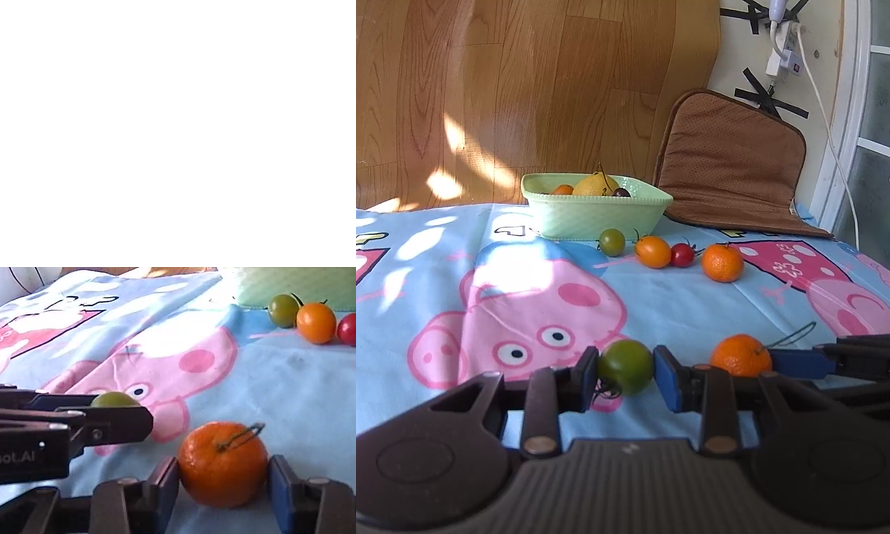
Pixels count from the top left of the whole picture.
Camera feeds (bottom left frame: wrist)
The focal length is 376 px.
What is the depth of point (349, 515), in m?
0.077
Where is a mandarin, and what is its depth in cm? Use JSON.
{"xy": [223, 464], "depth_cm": 13.3}
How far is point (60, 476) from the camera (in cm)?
12.1
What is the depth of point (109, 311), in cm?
46.2
